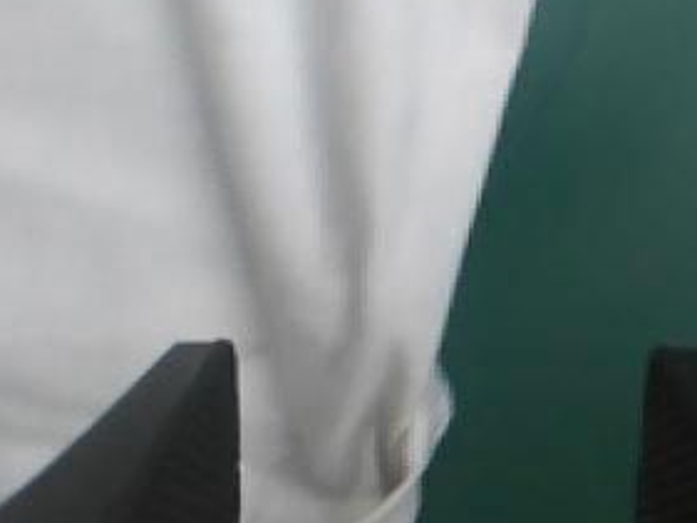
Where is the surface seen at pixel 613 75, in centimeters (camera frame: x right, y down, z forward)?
(4.3, -3.0, 19.4)

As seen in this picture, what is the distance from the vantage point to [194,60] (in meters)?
0.195

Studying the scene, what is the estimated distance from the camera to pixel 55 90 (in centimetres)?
19.8

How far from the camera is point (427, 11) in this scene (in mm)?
191

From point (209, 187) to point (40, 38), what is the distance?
0.117 ft

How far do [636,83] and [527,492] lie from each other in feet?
0.239

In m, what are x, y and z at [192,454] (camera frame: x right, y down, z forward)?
(-0.013, 0.016, 0.105)

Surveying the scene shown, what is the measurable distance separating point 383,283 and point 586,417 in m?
0.042

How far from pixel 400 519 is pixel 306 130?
2.74 inches

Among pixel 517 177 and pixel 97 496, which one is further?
pixel 517 177

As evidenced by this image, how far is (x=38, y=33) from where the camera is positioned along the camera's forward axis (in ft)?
0.642

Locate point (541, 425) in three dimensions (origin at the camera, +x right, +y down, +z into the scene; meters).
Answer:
(0.033, 0.028, 0.212)

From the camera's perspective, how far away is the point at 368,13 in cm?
19.0

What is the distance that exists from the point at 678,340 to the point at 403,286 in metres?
0.047

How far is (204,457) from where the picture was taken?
0.109 meters

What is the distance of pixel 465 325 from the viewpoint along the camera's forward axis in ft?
0.681

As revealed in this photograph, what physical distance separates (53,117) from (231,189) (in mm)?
31

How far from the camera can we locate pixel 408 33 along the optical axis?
7.54 inches

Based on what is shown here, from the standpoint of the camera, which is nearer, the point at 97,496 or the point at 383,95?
the point at 97,496

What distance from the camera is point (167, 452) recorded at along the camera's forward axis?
98 mm
